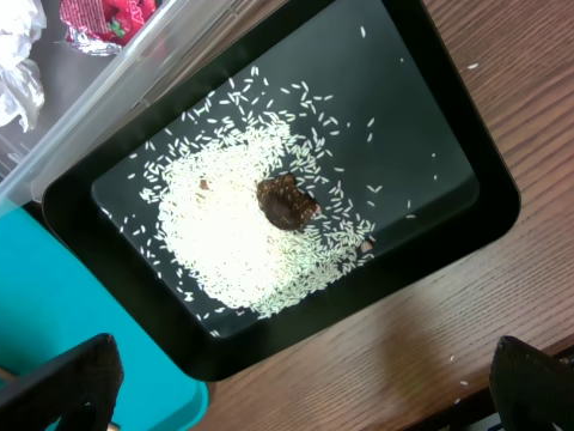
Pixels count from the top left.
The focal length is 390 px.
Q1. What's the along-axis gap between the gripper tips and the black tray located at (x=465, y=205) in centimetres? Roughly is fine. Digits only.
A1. 19

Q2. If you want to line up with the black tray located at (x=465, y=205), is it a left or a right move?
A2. right

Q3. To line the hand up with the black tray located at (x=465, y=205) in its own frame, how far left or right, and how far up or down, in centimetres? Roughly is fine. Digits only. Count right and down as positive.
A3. (12, 4)

